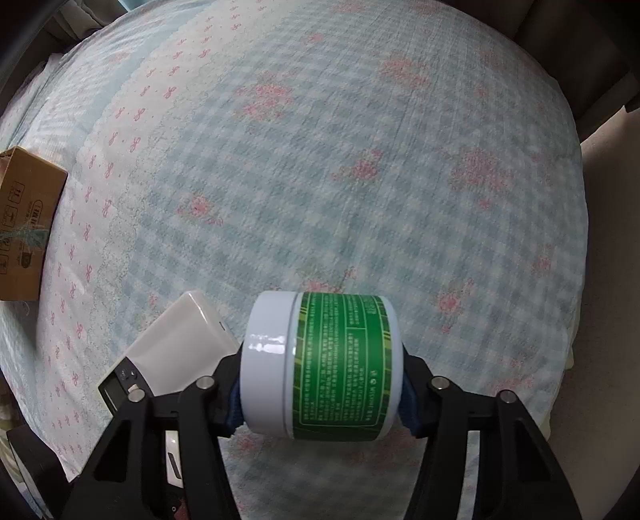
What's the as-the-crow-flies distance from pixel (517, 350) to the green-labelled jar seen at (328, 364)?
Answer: Around 0.152 m.
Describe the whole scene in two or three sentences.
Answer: A black two-fingered gripper is at the bottom of the view, with a white jar with a green label lying on its side between its fingers. Behind it is a surface covered in blue-and-white checked fabric with pink floral patches. A glossy white object with a dark end sits just left of the jar, and a brown box is at the left edge.
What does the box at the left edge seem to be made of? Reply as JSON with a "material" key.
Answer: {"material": "cardboard"}
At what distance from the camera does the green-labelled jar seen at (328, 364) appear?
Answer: Around 0.078 m.
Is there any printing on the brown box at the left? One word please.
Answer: Yes
